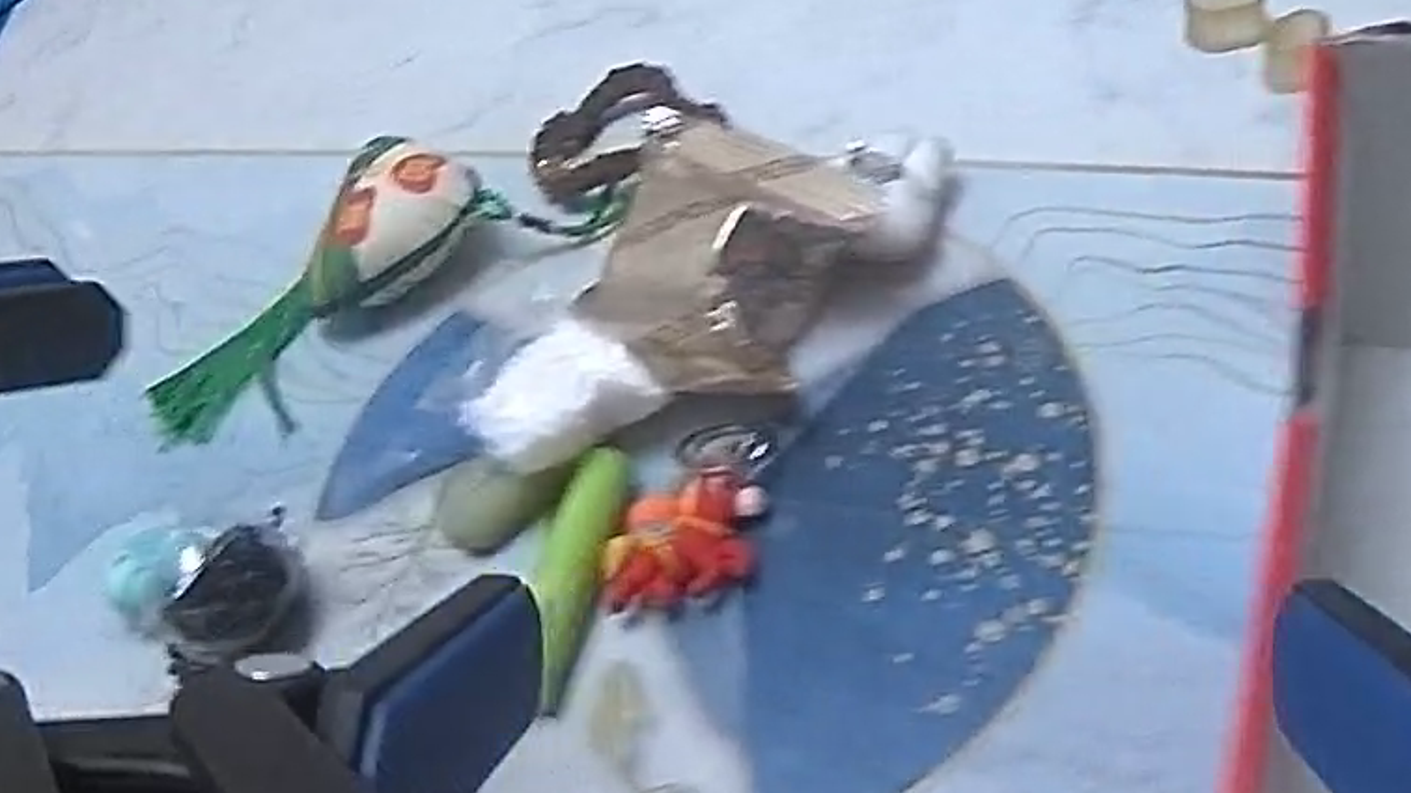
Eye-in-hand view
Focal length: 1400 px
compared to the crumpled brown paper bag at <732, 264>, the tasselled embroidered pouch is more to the left in this shot.
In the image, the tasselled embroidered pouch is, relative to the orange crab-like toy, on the left.
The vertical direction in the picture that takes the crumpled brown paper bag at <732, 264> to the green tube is down.
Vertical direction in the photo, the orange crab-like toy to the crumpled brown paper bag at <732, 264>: up.
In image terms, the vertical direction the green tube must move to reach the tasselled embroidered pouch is up.
